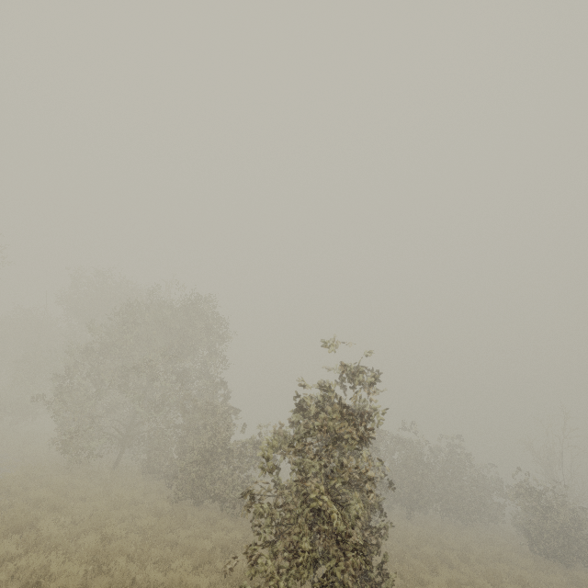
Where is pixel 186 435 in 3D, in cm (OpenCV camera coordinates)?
(-657, 864, 1789)

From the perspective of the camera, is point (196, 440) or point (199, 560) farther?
point (196, 440)

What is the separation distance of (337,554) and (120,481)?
1536cm

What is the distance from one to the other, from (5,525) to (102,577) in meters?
3.17

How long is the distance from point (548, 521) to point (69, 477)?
26961 mm

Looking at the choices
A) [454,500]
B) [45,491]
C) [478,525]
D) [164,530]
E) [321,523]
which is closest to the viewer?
[321,523]

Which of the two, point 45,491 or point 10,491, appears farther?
point 10,491

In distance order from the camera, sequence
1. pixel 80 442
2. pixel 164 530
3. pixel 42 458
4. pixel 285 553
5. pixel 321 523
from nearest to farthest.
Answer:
pixel 321 523, pixel 285 553, pixel 164 530, pixel 80 442, pixel 42 458

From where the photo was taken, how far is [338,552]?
5422 mm

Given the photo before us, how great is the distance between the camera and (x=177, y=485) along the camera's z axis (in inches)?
545

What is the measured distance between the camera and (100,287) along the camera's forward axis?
30297mm

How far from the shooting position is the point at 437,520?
24438mm

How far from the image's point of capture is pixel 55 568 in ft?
20.4

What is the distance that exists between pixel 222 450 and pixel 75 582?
30.0ft

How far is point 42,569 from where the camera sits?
662 cm

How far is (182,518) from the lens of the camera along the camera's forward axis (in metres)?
11.7

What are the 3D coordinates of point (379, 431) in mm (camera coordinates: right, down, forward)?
(6460, 10329, 22109)

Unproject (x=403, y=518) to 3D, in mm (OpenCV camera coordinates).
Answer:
(8309, 17000, 22250)

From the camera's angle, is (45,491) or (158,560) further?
(45,491)

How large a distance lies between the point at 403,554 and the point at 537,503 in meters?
11.9

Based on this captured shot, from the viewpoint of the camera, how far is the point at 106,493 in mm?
13156
